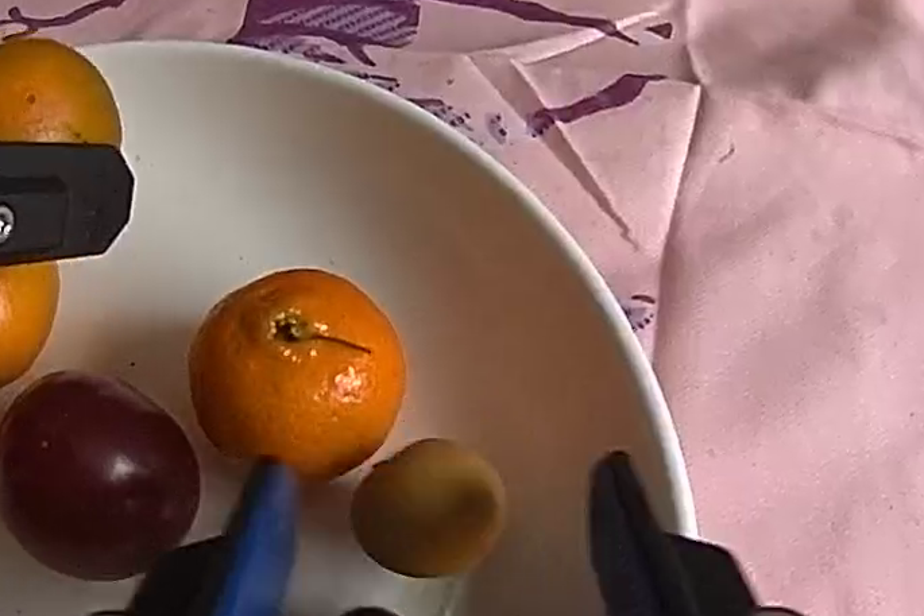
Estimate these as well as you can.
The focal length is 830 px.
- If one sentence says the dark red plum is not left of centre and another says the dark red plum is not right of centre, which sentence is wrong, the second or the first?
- The first.
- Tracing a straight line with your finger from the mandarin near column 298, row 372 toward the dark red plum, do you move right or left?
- Left.
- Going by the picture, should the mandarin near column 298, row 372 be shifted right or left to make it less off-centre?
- Right.
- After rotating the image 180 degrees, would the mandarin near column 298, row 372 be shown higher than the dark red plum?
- No.
